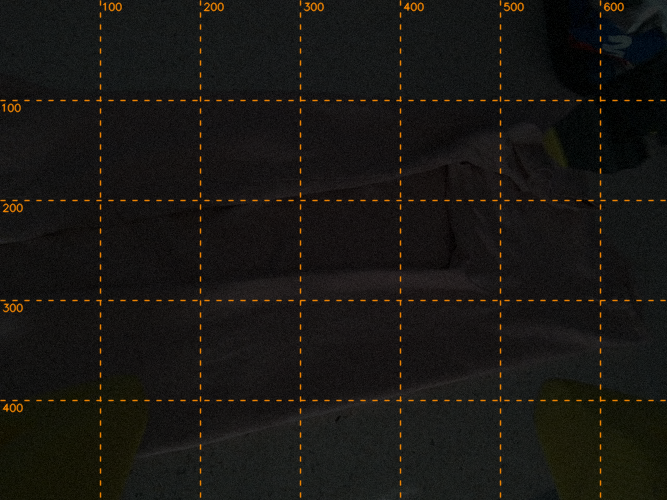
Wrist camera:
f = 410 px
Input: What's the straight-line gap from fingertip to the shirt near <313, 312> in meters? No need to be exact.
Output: 0.21
